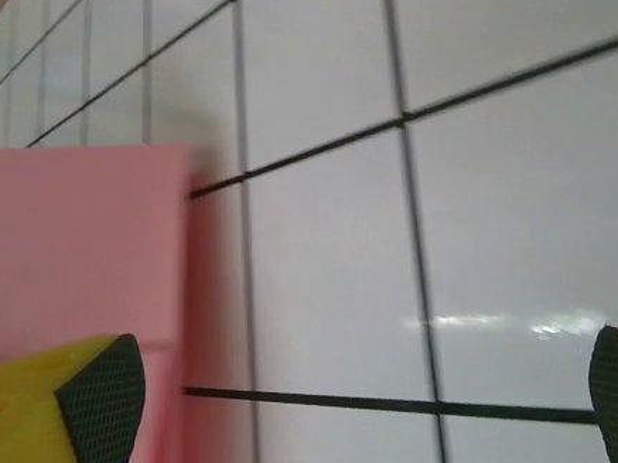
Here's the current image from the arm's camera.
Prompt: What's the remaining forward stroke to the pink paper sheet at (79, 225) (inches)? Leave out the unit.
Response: 6.1

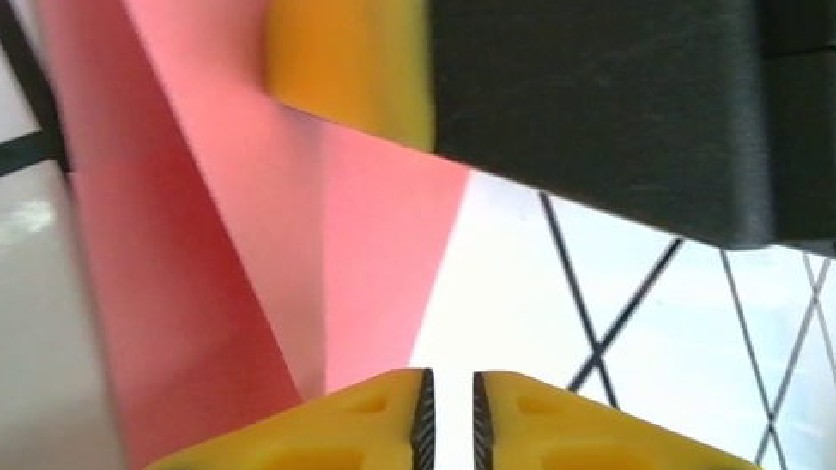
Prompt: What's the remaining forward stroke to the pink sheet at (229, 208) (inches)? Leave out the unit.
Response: 0.9

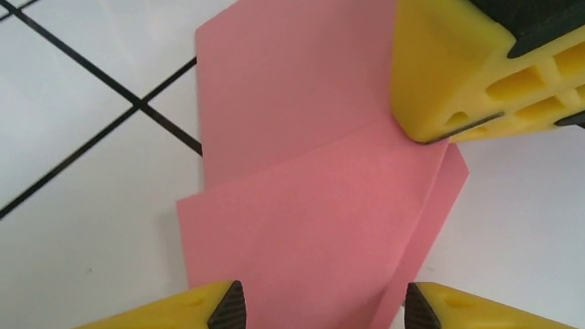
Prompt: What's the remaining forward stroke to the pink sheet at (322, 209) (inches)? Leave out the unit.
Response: 1.5

